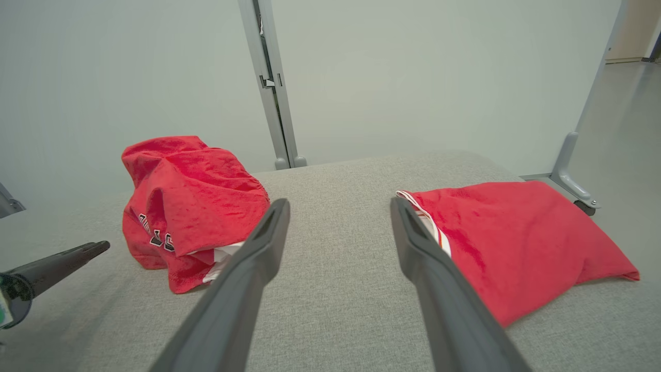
distance camera to the red garment @ [198, 204] (m):
0.27
the red garment @ [198, 204] span across (m):
0.17
